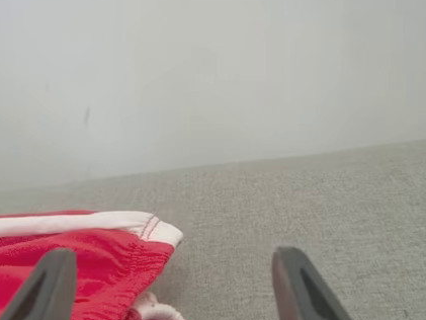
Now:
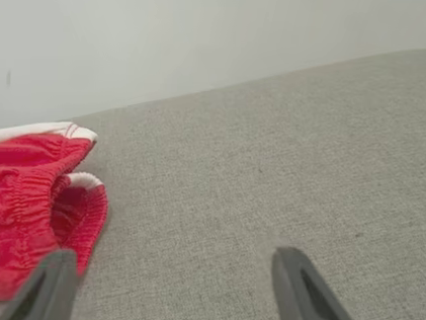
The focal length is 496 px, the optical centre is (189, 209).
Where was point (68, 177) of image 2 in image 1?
[139, 312]
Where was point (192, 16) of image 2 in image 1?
[300, 58]
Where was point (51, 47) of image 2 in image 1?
[134, 81]
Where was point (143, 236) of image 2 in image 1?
out of view
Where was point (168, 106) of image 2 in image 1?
[269, 178]
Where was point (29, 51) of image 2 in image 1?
[110, 84]
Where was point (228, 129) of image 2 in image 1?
[352, 228]
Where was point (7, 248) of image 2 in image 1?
out of view
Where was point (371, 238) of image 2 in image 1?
out of view
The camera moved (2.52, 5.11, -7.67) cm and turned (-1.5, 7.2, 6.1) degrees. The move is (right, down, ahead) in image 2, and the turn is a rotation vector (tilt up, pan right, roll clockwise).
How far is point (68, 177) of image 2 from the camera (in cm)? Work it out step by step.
Same point in image 1: (139, 312)
Lens distortion: small
Without the rotation = (139, 312) rotated by (1.5, -7.2, -6.1) degrees = (86, 309)
Shift in y = 309 - 177 = 132 px
Pixels from centre = 309 - 209 = 100 px
Depth = (focal length * move down - pixels from centre * move ahead) / shift = (496 * 5.11 - 100 * (-7.67)) / 132 = (2534.56 - (-767)) / 132 = 3301.56 / 132 = 25.0 cm
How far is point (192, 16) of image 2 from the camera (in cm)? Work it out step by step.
Same point in image 1: (300, 58)
Lens distortion: small
Without the rotation = (300, 58) rotated by (1.5, -7.2, -6.1) degrees = (220, 39)
Shift in x = 220 - 192 = 28 px
Pixels from centre = 220 - 189 = 31 px
Depth = (focal length * move right - pixels from centre * move ahead) / shift = (496 * 2.52 - 31 * (-7.67)) / 28 = (1249.92 - (-237.77)) / 28 = 1487.69 / 28 = 53.1 cm
